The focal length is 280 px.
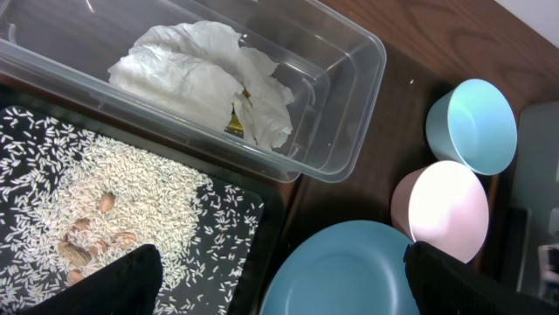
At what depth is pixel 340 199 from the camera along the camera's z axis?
328 millimetres

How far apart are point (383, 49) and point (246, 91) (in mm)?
122

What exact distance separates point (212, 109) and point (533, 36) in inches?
21.89

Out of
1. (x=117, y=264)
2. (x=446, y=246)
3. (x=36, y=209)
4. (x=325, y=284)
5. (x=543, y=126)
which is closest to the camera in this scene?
(x=117, y=264)

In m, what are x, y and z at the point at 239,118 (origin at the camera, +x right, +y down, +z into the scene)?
(-0.035, -0.034, 0.241)

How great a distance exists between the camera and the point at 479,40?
16.79 inches

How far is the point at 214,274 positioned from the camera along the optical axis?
0.28 meters

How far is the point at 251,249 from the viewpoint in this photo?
0.29 meters

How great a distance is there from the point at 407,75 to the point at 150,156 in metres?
0.33

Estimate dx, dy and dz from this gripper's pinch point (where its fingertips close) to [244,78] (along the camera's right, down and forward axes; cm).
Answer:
(-3.3, -10.7, 16.4)

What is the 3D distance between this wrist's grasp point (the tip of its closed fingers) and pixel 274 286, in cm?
20.1

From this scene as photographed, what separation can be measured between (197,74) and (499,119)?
0.38 meters

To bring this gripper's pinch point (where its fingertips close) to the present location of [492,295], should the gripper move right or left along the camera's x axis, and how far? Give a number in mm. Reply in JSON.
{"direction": "right", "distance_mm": 45}

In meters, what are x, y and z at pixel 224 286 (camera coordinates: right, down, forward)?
(-0.056, 0.128, 0.281)

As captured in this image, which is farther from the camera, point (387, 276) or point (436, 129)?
point (436, 129)

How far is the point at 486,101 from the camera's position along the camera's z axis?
14.60 inches

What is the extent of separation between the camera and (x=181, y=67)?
0.22 m

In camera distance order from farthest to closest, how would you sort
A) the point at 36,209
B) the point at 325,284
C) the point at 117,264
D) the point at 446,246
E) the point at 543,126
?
the point at 543,126, the point at 446,246, the point at 325,284, the point at 36,209, the point at 117,264

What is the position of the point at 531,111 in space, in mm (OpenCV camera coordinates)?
(386, -72, 433)

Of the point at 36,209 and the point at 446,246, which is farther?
the point at 446,246

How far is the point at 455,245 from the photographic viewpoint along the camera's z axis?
352mm

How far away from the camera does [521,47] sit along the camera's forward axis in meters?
0.46

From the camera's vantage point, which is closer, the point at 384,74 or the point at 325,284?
the point at 325,284

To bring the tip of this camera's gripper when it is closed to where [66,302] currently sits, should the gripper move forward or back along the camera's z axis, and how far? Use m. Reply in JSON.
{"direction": "back", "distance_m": 0.036}

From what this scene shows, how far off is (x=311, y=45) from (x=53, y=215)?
0.30m

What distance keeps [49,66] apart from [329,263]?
0.968 feet

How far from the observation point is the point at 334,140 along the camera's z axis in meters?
0.27
